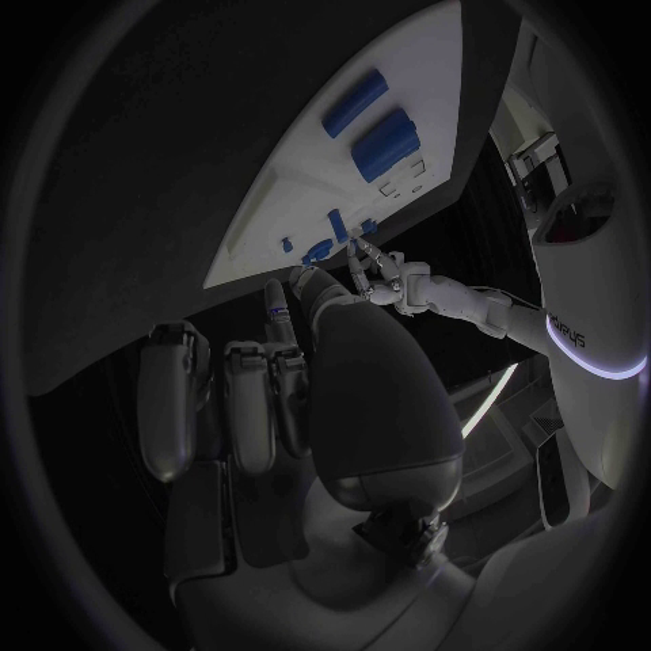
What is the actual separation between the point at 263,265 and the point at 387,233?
48.2cm

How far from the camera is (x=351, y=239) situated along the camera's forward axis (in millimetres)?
393

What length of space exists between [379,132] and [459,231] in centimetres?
139.6

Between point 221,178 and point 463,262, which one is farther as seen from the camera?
point 463,262

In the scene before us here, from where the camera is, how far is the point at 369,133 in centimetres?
12.2

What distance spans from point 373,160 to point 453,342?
140.6 centimetres

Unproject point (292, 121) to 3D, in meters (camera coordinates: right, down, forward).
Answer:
(-0.019, -0.112, 0.095)

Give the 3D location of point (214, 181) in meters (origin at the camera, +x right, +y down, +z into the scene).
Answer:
(-0.080, -0.088, 0.109)

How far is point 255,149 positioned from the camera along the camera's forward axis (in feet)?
0.340

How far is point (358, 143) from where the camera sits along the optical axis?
0.455 feet

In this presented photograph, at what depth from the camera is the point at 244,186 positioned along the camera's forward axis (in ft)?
0.433

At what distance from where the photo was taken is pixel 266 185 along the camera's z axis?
0.131 metres

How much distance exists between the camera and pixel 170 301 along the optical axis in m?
0.221

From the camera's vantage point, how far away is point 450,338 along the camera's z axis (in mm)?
1139

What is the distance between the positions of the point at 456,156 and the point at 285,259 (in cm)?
36.5

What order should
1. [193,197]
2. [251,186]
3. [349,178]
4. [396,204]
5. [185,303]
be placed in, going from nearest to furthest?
[193,197]
[251,186]
[349,178]
[185,303]
[396,204]

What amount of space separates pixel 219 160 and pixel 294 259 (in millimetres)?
290

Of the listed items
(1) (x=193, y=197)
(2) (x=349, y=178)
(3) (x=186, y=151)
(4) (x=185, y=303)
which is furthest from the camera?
(4) (x=185, y=303)

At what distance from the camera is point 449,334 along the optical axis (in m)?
1.133

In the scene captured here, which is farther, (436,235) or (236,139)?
(436,235)

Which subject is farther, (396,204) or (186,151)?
(396,204)

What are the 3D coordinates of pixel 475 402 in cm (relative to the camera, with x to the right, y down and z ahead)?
(250.0, 99.6, 222.0)

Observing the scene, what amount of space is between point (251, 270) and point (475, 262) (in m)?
1.481
